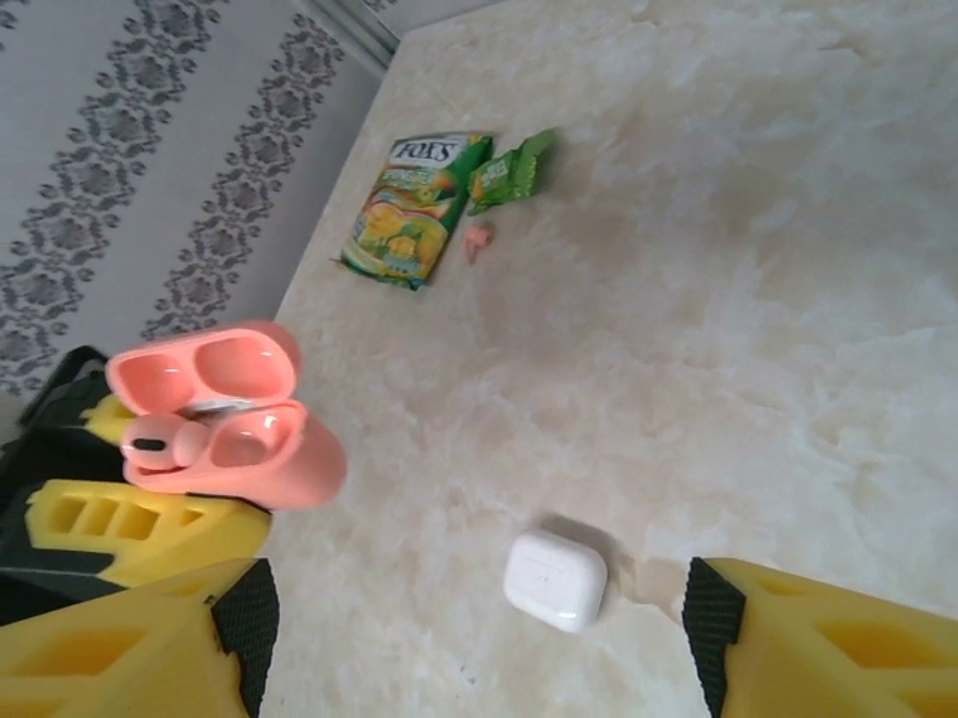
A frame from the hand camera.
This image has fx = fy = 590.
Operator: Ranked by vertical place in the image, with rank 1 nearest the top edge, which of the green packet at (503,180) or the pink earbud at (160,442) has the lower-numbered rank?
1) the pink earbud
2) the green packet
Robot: 2
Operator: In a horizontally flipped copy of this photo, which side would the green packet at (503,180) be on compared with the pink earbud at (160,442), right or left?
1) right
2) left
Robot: 2
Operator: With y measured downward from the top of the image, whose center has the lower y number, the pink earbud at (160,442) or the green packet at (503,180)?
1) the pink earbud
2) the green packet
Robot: 2
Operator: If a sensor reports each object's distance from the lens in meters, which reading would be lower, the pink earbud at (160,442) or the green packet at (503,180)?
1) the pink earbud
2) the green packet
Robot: 1
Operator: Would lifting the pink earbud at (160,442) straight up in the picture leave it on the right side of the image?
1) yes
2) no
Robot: 2
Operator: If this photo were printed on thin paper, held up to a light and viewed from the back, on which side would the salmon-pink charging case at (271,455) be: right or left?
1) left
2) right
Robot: 2
